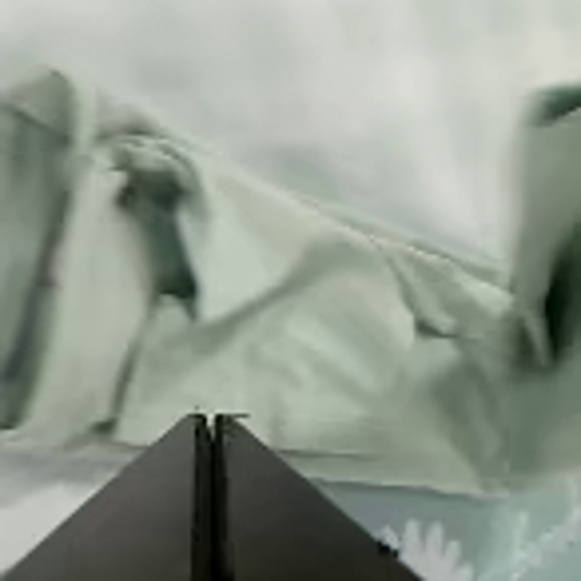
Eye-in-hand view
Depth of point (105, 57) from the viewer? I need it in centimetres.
approx. 47.7 centimetres
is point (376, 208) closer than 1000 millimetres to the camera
yes
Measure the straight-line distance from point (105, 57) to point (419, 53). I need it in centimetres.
approx. 24.0 centimetres
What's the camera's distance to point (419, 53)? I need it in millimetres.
approx. 634 millimetres
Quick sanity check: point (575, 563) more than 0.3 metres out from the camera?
yes
